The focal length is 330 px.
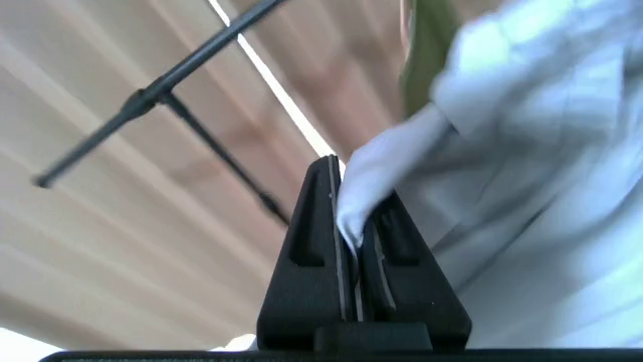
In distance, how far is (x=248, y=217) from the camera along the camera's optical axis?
1042 mm

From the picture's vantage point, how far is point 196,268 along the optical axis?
1.158 metres

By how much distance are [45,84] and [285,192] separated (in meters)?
0.622

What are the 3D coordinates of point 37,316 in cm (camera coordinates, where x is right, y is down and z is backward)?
(-100.8, 49.6, -116.3)

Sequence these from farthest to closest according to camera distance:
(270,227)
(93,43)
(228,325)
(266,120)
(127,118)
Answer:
(228,325) > (270,227) > (266,120) > (93,43) > (127,118)

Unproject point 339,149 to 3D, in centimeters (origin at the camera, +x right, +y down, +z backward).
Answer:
(5.6, -7.9, -88.2)

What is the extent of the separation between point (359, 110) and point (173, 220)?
659 millimetres

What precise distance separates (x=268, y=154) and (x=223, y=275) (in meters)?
0.546

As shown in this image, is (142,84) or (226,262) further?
(226,262)

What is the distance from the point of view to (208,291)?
1244mm

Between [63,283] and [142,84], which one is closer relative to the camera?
[142,84]

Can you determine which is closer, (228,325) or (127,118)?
(127,118)

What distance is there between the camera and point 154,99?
0.483 meters

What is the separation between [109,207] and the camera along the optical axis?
0.950 metres

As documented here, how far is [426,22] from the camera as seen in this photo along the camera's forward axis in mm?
496

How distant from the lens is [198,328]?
1401mm

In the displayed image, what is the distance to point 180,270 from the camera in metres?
1.153

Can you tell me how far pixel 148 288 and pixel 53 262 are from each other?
30.0 centimetres

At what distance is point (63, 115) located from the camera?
0.767m

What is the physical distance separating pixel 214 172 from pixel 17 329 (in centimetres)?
98.6

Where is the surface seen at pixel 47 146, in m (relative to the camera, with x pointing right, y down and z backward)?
(-0.679, -0.081, -0.815)

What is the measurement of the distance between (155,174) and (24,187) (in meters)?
0.357

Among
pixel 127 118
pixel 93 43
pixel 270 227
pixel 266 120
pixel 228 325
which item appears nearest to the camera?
pixel 127 118
